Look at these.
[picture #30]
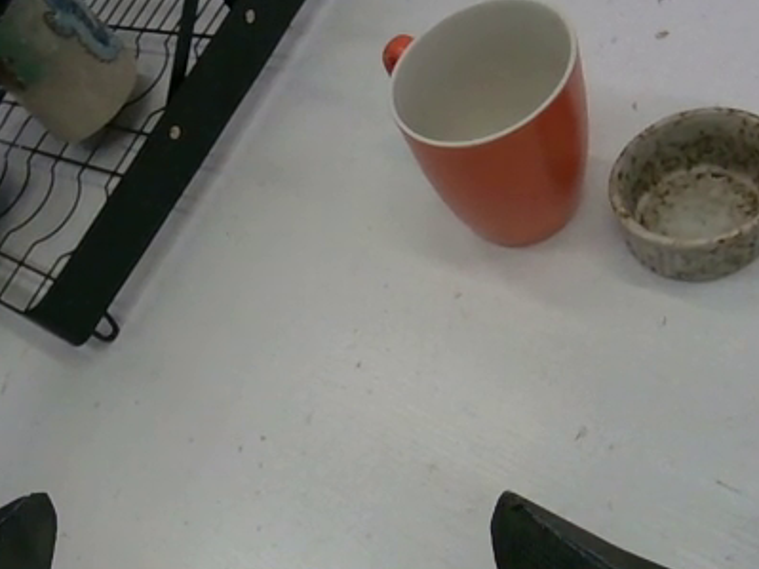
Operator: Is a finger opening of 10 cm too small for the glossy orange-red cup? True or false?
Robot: False.
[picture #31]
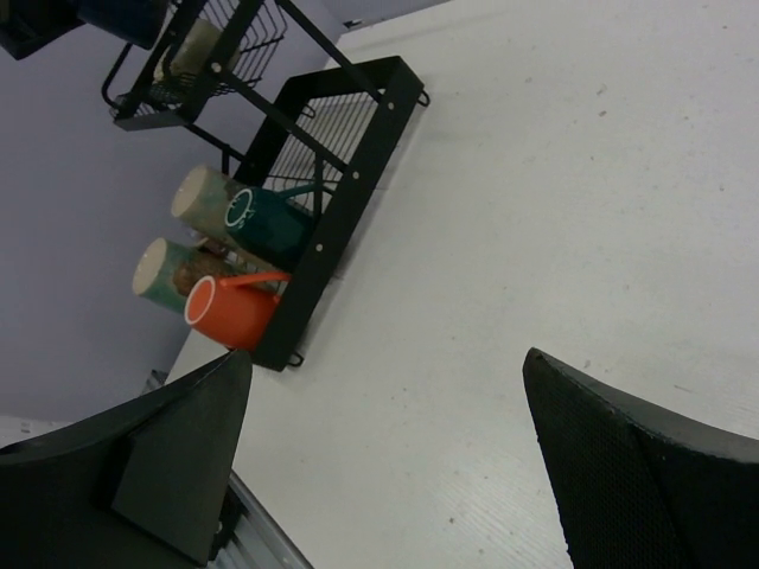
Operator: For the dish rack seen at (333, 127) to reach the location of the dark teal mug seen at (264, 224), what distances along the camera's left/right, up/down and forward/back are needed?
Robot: Left 5.1 cm; down 17.4 cm; back 19.6 cm.
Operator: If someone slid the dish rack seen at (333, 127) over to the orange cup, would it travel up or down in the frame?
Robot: Down.
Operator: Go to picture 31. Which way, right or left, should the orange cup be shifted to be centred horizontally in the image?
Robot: Right.
